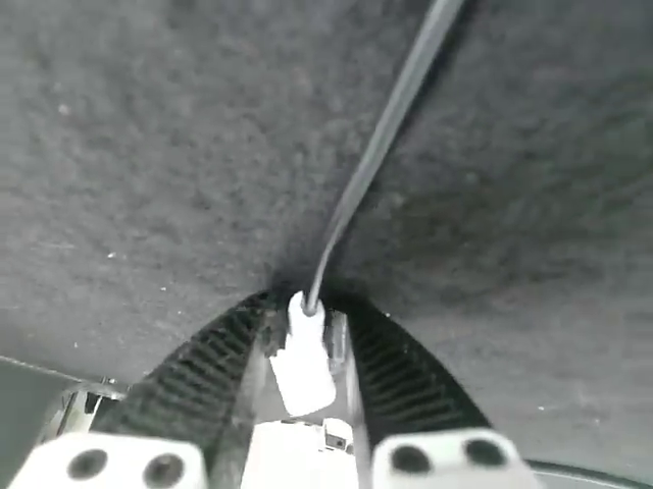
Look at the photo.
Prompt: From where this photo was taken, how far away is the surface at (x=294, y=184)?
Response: About 8 cm.

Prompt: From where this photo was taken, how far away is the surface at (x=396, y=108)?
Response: About 6 cm.

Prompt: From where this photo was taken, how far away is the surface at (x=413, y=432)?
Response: About 8 cm.

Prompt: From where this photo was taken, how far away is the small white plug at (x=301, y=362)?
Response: About 12 cm.

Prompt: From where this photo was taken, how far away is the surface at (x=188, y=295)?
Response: About 13 cm.

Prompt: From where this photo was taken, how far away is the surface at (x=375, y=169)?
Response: About 8 cm.

